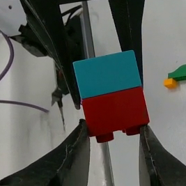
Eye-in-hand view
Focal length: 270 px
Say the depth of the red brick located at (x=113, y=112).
5.3 in
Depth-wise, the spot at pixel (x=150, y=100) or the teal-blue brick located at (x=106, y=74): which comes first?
The teal-blue brick located at (x=106, y=74)
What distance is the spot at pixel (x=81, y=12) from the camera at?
26.0 in
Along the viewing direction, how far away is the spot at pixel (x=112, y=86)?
5.4 in
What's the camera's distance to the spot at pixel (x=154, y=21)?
19.6 in
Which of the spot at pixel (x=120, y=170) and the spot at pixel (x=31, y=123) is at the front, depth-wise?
The spot at pixel (x=120, y=170)
